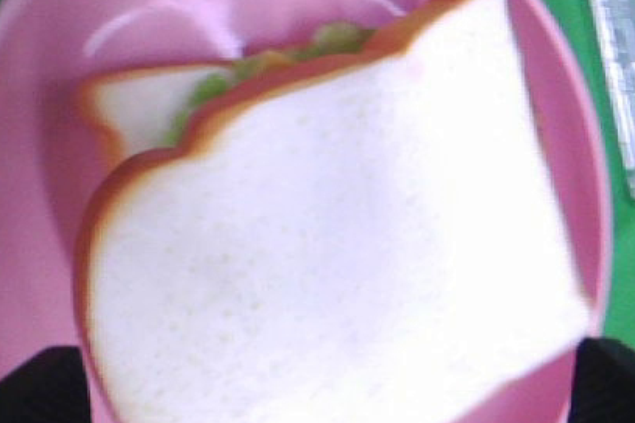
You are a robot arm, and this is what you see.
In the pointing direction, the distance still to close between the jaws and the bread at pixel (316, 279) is 0.059m.
